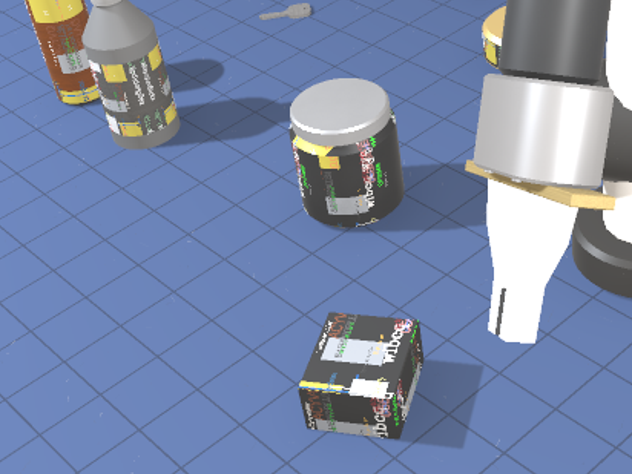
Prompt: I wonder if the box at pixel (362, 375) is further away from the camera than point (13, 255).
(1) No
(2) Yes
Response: 1

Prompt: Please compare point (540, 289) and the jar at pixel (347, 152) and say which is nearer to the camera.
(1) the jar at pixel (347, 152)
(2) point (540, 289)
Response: 2

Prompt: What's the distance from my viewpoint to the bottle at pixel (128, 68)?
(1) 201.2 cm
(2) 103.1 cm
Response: 2

